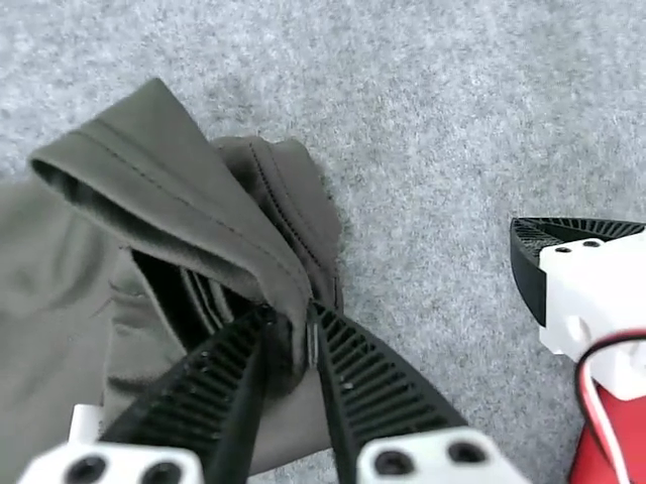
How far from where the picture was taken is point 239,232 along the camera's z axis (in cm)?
12.4

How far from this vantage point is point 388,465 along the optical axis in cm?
7.3

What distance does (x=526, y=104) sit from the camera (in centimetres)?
26.2

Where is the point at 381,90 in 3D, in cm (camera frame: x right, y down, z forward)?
(3.7, -7.7, 24.3)

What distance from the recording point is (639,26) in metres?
0.289

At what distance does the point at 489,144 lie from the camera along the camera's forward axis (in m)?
0.253

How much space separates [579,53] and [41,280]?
31.2cm

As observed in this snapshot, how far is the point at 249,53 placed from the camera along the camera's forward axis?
0.753 feet

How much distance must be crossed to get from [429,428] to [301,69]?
196mm

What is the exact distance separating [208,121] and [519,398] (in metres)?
0.210

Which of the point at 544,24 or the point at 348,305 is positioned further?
the point at 544,24

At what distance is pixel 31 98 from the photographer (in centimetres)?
20.5

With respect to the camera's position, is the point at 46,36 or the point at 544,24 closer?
the point at 46,36

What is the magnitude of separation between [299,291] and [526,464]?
0.600ft

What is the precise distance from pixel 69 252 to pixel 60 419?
0.219 ft

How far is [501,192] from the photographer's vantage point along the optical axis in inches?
9.87

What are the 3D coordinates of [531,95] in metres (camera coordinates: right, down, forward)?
(0.126, -0.081, 0.264)

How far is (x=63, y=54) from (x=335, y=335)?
18.8 cm

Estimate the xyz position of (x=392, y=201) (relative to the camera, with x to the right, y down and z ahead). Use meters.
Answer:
(0.042, -0.018, 0.235)

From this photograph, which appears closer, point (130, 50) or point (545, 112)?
point (130, 50)

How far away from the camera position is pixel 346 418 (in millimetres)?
84
